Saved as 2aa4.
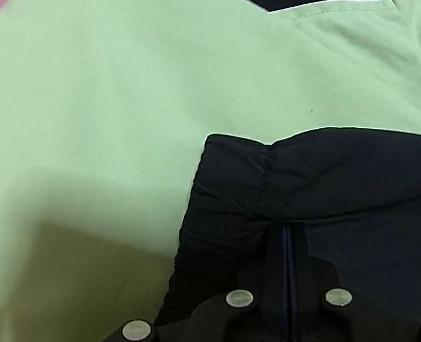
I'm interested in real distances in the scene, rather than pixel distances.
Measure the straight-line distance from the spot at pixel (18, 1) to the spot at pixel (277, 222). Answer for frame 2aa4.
0.152m.
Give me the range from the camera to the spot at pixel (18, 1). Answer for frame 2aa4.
0.121m.
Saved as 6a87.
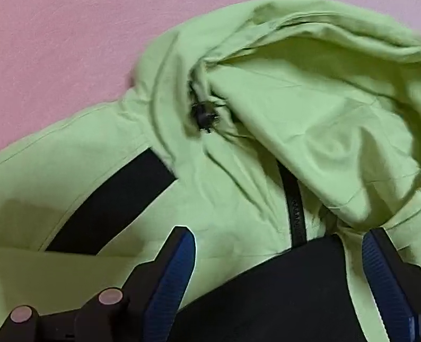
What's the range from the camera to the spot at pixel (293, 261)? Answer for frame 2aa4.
0.091m.
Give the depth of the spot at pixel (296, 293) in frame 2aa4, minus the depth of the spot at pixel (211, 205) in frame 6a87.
-0.127m.
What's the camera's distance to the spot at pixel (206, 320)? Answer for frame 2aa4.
0.073m.
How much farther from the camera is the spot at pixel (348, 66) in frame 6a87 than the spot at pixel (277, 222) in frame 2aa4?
0.110m.
